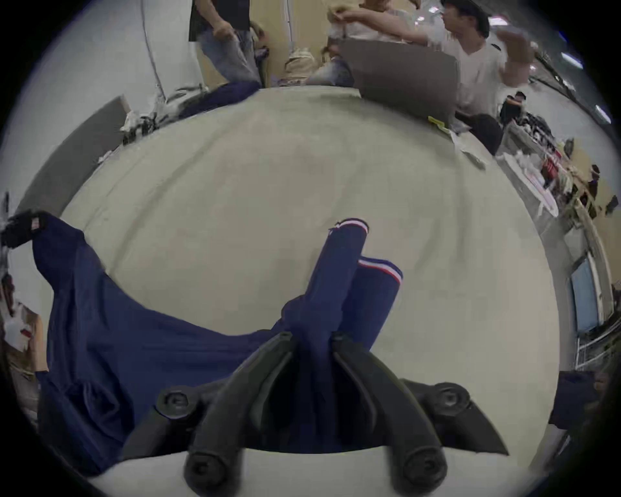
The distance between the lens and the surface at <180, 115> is 48.7 centimeters.
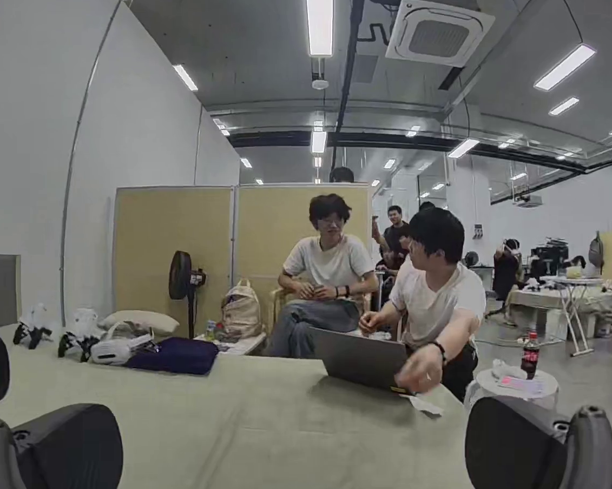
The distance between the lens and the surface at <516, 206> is 731.2 centimeters.
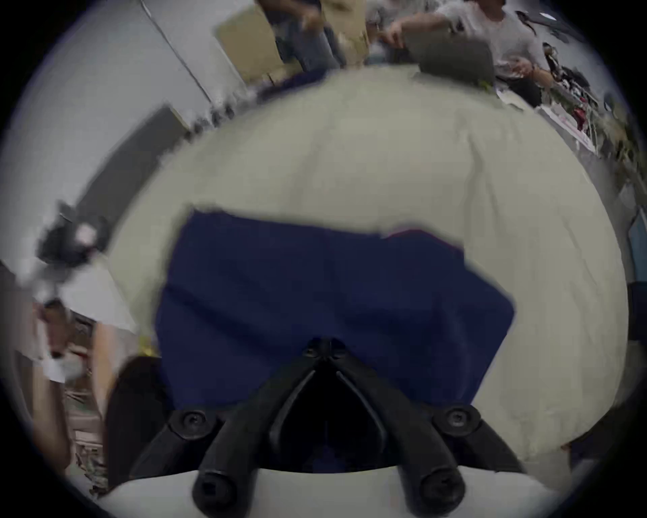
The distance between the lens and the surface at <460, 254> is 13.7 centimeters.
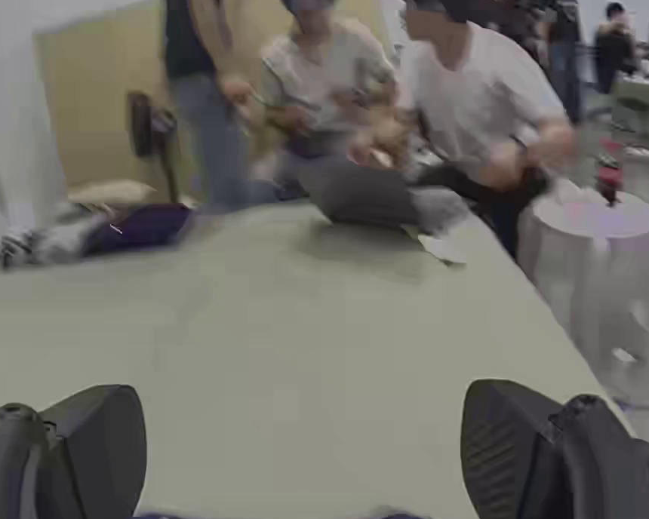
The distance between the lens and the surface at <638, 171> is 244.8 centimeters.
